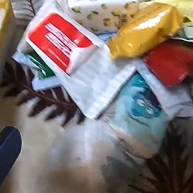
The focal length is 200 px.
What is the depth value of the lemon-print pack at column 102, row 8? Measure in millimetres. 198mm.
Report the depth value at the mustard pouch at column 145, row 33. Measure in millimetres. 181mm.
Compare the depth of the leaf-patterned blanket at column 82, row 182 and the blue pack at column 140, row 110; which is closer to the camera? The leaf-patterned blanket.
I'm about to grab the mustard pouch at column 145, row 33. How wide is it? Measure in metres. 0.036m.
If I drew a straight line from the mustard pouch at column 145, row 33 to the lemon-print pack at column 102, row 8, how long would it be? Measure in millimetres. 52mm.
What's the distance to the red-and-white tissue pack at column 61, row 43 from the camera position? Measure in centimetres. 19.0cm.
